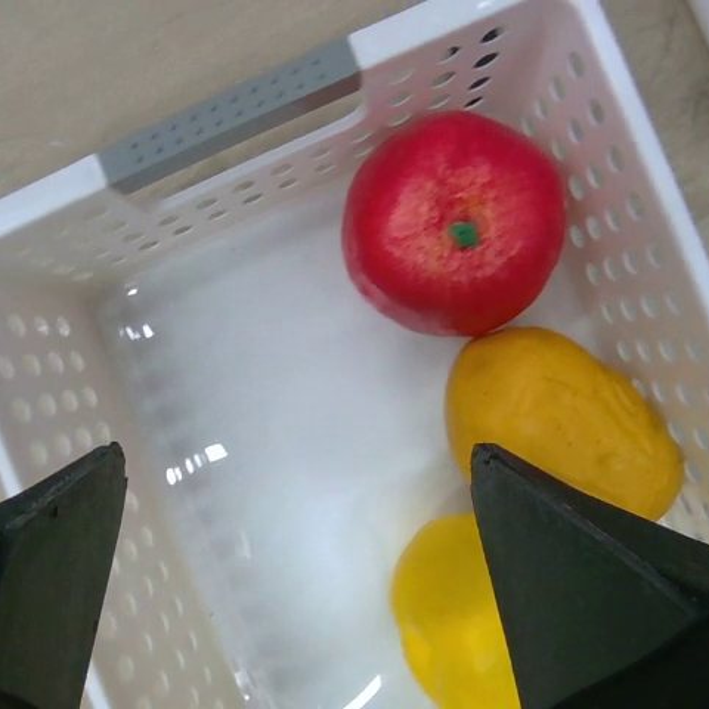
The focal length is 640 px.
[request] Toward which side edge of the image should the white basket at (x=161, y=325) be moved to line up with the gripper?
[A] left [B] right
[reply] B
[request] Advancing 23 centimetres: do the gripper fingertips pass the white basket at (x=161, y=325)?
[A] No [B] Yes
[reply] B
[request] Would you say the red fruit at (x=452, y=225) sits to the left of the gripper?
[A] No [B] Yes
[reply] A
[request] Hey, if I nudge the gripper 3 centimetres forward, are the fingertips going to end up short of the red fruit at (x=452, y=225)?
[A] Yes [B] No
[reply] A
